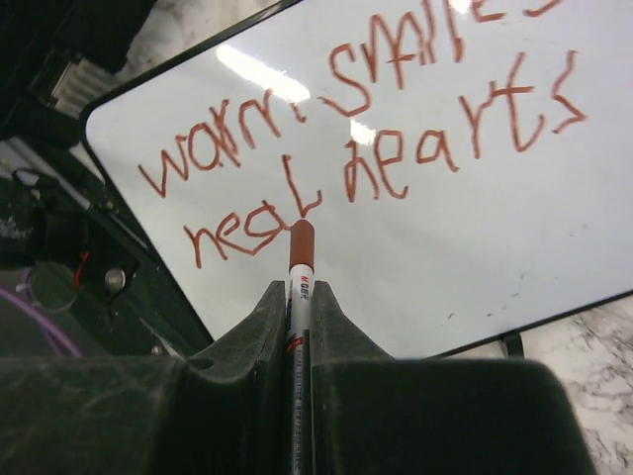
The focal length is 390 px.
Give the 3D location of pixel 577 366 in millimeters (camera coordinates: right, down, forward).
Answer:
(224, 110, 334)

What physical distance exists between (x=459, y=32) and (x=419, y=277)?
0.174m

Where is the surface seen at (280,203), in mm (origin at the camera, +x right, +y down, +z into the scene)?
(-29, -27, 289)

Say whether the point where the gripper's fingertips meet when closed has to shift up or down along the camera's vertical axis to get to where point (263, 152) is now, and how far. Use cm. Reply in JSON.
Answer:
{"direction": "up", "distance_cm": 8.1}

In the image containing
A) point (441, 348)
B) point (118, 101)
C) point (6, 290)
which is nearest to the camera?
point (118, 101)

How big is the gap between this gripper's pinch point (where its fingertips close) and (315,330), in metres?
0.054

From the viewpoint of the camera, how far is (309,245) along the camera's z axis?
0.172 meters

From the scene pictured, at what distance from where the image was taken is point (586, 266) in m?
0.301

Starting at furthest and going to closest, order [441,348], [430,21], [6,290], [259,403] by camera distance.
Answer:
[6,290]
[441,348]
[430,21]
[259,403]

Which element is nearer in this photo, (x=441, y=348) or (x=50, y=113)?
(x=441, y=348)

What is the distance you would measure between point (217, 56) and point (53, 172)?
0.399m

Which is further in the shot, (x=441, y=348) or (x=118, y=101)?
(x=441, y=348)

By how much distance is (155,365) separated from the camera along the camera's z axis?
3.5 cm

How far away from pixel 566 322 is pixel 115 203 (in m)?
0.515

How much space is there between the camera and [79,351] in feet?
1.567

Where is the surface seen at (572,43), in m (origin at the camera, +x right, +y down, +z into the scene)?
(0.161, -0.125, 0.244)

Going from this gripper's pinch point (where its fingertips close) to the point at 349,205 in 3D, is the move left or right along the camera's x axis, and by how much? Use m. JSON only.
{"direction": "right", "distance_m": 0.029}

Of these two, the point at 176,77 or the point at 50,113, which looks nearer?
the point at 176,77

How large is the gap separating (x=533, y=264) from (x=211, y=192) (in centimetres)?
25.4

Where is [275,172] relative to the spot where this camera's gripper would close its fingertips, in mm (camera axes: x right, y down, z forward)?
(-25, -68, 131)

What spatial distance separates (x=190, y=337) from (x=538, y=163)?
0.381m

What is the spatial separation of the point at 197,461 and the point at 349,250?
0.273 m

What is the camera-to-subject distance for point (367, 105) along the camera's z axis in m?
0.262

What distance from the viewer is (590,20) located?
0.239 metres

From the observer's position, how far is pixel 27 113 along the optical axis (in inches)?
16.18

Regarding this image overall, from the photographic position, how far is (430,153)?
10.73 inches

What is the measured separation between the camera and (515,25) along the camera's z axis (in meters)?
0.241
